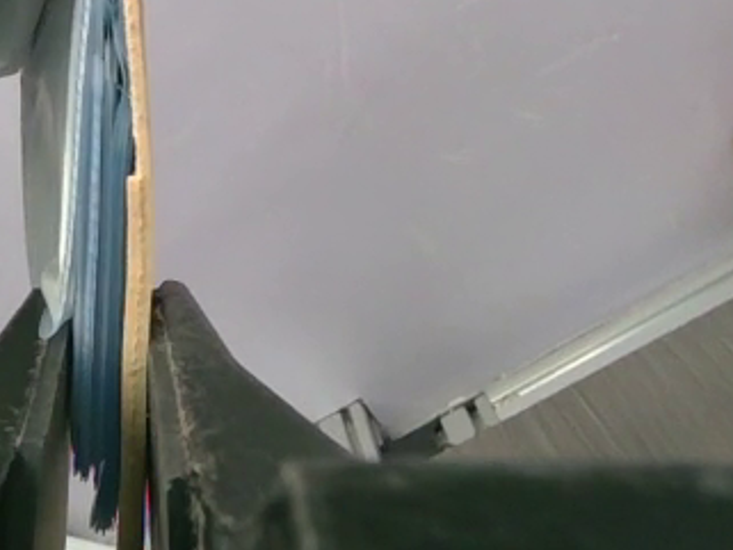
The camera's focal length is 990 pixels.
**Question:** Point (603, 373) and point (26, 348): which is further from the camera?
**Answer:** point (603, 373)

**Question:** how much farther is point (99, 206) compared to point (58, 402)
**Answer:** approx. 2.0 centimetres

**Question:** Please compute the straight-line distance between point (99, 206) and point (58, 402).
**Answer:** approx. 3.1 centimetres

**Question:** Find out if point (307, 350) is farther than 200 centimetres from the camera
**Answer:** no

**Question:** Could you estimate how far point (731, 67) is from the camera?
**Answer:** approx. 75.8 centimetres

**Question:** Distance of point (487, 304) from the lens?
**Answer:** approx. 82.5 centimetres

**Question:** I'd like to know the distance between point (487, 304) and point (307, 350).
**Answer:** approx. 14.5 centimetres

